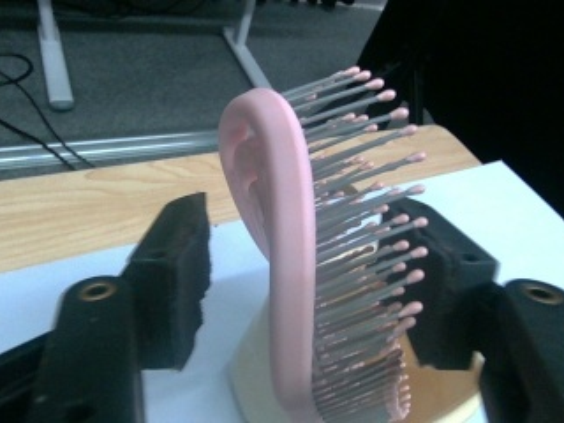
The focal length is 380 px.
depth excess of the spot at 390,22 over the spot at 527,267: 900 mm.
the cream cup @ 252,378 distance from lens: 200 mm.
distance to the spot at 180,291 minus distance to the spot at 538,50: -886 mm.
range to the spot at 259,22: 1931 mm.
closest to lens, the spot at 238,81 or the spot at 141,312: The spot at 141,312.
